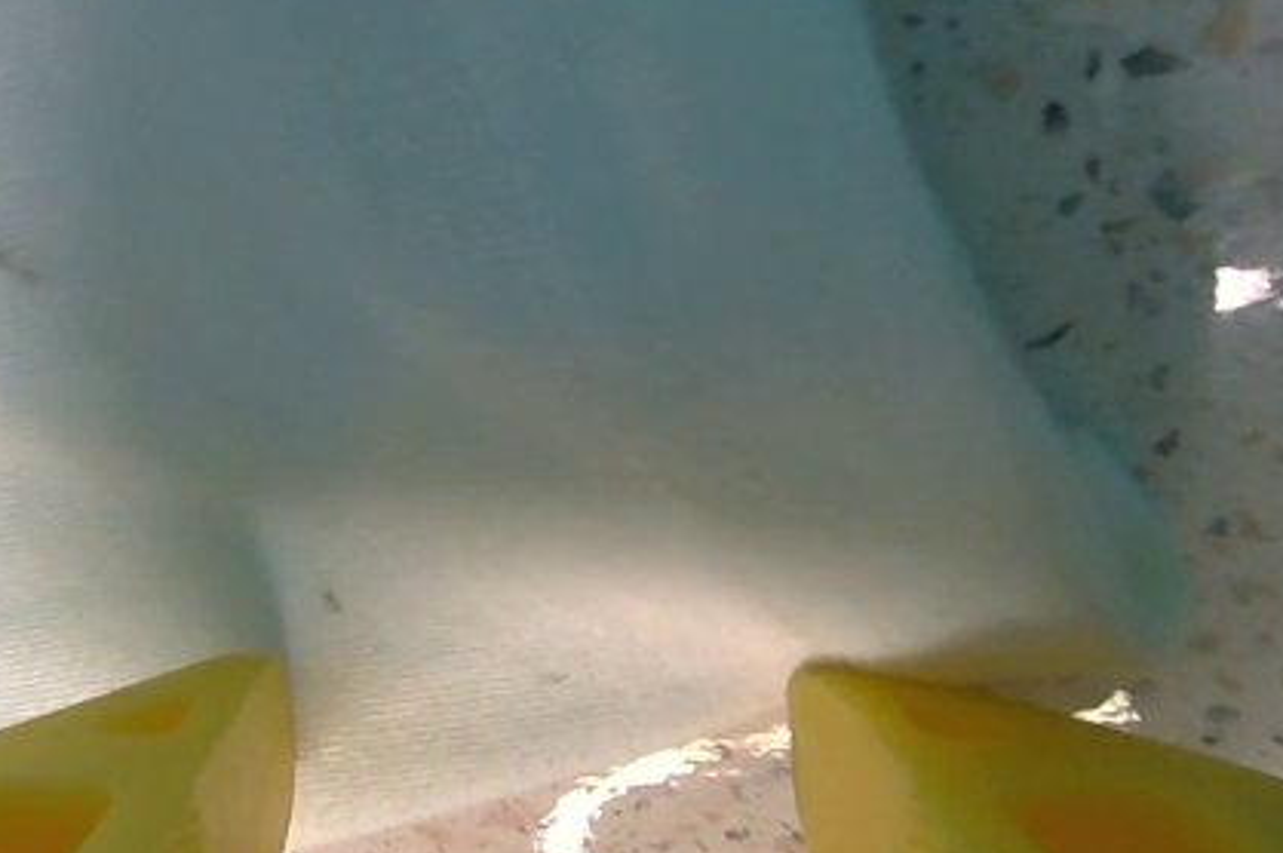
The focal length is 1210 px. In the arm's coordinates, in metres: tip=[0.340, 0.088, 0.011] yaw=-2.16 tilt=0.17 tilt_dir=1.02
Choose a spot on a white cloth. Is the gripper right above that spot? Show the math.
White cloth: at (222, 133)
Where the gripper would land: (547, 712)
Offset right in the picture ≈ -0.020 m
Offset up in the picture ≈ 0.047 m
Picture right, in the arm's axes = (cos(yaw), sin(yaw)) = (cos(-2.16), sin(-2.16)) = (-0.556, -0.831)
Picture up, in the arm's axes = (-sin(yaw), cos(yaw)) = (0.831, -0.556)
Move = offset right × picture right + offset up × picture up = -0.020 × (-0.556, -0.831) + 0.047 × (0.831, -0.556) = (0.050, -0.010) m
New position = tip + move = (0.340, 0.088) + (0.050, -0.010) = (0.390, 0.078) m
Distance to move = √(0.050² + (-0.010)²) = 0.051 m
Lined up (within 0.02 m)? 0.051 ≥ 0.02, so no
